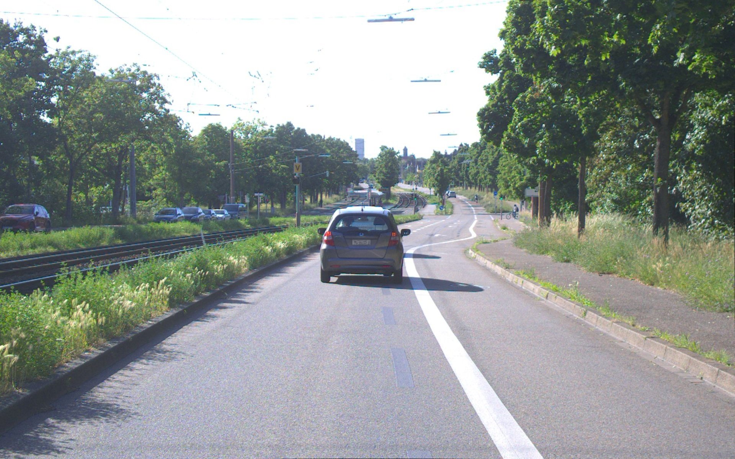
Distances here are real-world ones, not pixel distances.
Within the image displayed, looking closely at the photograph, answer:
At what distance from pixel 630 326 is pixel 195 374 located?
21.1 feet

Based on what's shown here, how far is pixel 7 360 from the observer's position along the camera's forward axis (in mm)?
9326

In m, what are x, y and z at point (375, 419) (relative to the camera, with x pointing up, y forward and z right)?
(-1.40, 9.49, 0.08)

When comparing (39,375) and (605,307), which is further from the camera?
(605,307)

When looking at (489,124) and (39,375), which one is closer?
(39,375)

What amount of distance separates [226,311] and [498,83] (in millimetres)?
35504

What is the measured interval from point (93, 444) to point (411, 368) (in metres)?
4.64

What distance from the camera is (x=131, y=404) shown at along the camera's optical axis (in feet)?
32.6

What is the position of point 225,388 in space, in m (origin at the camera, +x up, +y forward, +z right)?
(-1.35, 10.84, -1.15)

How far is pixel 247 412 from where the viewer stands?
383 inches

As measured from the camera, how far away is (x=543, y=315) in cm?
1901

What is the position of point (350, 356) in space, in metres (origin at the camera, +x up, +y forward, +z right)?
(-1.34, 13.42, -0.15)

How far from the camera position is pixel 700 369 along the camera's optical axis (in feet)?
40.8

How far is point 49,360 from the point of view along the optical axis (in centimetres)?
1047

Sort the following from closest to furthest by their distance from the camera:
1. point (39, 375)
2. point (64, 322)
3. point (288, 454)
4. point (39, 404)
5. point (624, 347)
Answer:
point (288, 454)
point (39, 404)
point (39, 375)
point (64, 322)
point (624, 347)

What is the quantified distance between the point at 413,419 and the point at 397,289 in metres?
14.5

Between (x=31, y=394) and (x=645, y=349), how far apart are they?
25.4 ft

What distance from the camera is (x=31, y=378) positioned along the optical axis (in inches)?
397

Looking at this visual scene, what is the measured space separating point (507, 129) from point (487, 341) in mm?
37505

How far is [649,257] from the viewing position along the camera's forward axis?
2506cm

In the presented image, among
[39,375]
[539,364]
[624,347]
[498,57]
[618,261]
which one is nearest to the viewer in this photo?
[39,375]

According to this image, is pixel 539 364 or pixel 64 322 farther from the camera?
pixel 539 364

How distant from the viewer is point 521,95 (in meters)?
50.7
